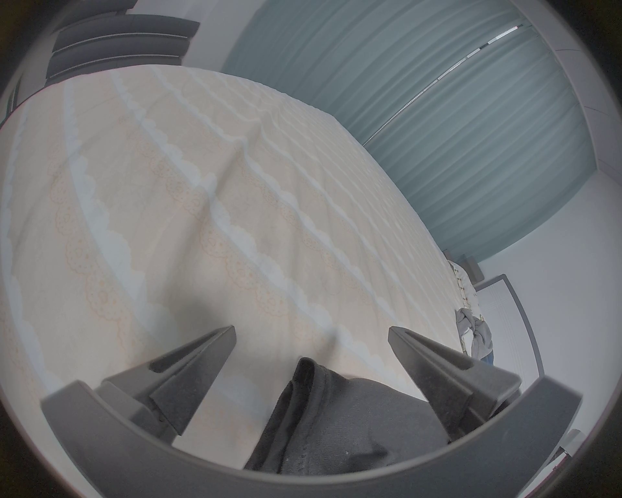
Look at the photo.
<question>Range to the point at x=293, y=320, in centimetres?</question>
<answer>11.6</answer>
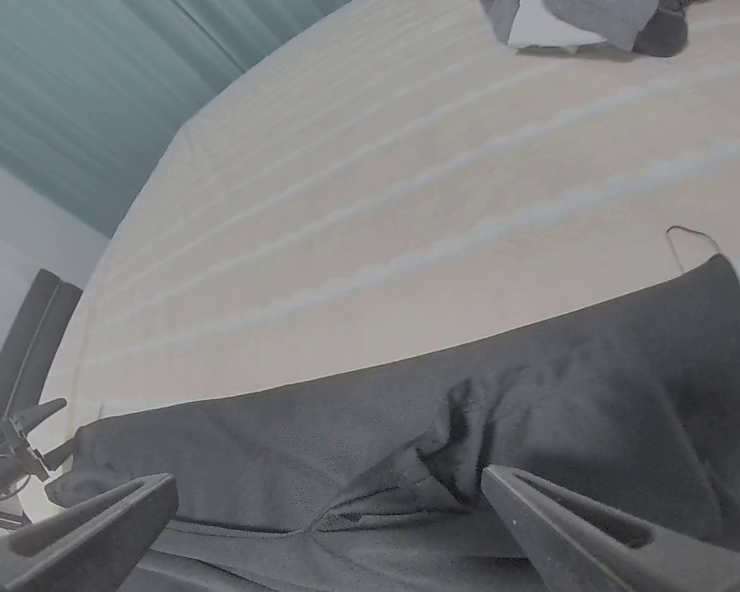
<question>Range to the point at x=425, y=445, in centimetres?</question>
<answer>14.5</answer>
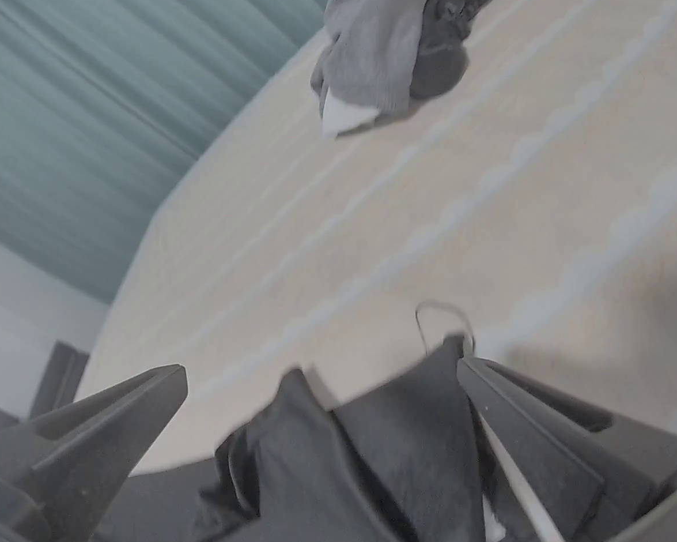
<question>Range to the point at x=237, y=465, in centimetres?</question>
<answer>17.8</answer>
